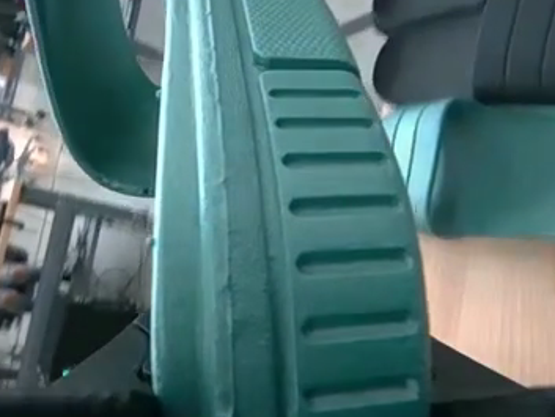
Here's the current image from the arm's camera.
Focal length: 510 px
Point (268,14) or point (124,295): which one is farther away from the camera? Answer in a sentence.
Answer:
That would be point (124,295).
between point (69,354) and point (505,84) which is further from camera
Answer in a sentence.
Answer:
My answer is point (69,354).
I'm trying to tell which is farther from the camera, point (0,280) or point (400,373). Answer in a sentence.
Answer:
That would be point (0,280).
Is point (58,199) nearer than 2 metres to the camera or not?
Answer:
No
